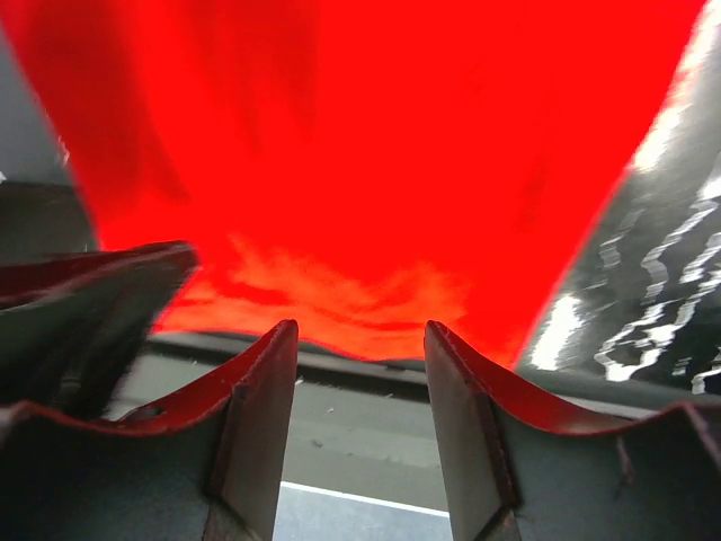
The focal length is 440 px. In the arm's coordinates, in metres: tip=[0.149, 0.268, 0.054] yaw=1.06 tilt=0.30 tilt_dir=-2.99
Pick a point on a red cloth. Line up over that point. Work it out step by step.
Red cloth: at (376, 168)
Spot straight below the gripper: (380, 260)
Offset right in the picture ≈ -0.001 m
Offset up in the picture ≈ 0.041 m
Picture right, in the arm's axes = (cos(yaw), sin(yaw)) = (cos(1.06), sin(1.06)) = (0.489, 0.872)
Picture up, in the arm's axes = (-sin(yaw), cos(yaw)) = (-0.872, 0.489)
Move = offset right * picture right + offset up * picture up = -0.001 * (0.489, 0.872) + 0.041 * (-0.872, 0.489) = (-0.036, 0.019) m
Target = tip + move = (0.149, 0.268) + (-0.036, 0.019) = (0.113, 0.287) m
Distance to move = sqrt((-0.036)^2 + 0.019^2) = 0.041 m
Lined up before moving (within 0.02 m)? 0.041 >= 0.02, so no
